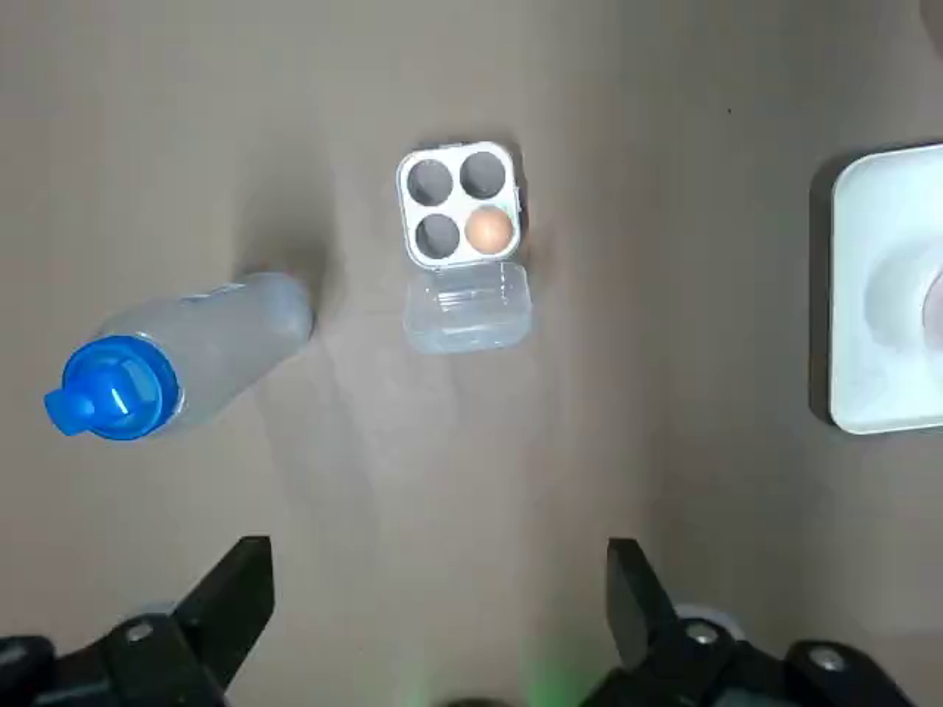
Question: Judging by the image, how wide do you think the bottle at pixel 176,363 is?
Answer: Probably around 3 in.

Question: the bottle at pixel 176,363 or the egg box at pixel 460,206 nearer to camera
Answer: The bottle sits closer.

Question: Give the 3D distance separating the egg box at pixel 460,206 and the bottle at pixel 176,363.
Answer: It comes to 11 in.

